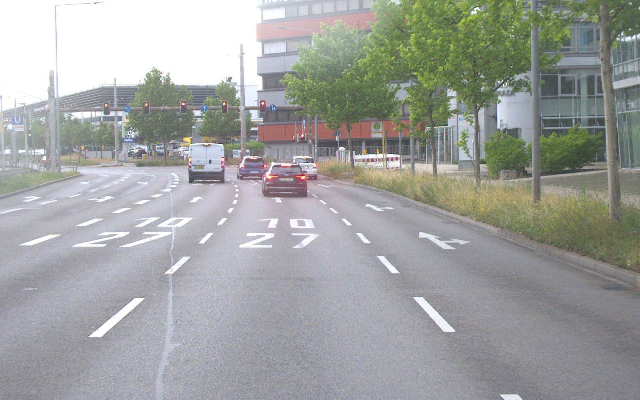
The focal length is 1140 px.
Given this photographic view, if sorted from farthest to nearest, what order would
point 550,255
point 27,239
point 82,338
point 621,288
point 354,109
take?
point 354,109 > point 27,239 > point 550,255 > point 621,288 > point 82,338

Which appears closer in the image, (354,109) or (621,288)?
(621,288)

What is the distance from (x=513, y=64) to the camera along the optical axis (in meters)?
38.2

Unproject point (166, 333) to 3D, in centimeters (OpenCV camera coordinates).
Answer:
(-144, 129, 1083)

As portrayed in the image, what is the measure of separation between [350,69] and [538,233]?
175ft

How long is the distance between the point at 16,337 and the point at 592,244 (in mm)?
11166

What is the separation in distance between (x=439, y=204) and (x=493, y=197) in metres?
5.29

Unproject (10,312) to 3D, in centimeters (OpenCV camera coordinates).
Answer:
(-326, 123, 1214)

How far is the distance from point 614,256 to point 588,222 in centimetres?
346

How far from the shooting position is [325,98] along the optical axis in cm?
7246

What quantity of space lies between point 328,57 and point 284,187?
29.7 meters

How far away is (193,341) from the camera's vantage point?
10.2 meters

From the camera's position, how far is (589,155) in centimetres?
6282

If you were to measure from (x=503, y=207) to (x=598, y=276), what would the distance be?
12.4 m

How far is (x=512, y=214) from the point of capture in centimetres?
2712

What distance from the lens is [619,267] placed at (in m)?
16.9

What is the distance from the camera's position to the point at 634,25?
19.5 metres

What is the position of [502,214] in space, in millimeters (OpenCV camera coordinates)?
(4564, 465, 28269)

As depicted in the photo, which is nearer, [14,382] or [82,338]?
[14,382]

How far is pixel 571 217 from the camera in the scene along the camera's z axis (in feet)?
71.1

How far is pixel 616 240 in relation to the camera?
18.5m

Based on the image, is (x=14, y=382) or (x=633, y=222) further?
(x=633, y=222)

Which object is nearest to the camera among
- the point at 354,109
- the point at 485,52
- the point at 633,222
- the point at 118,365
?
the point at 118,365
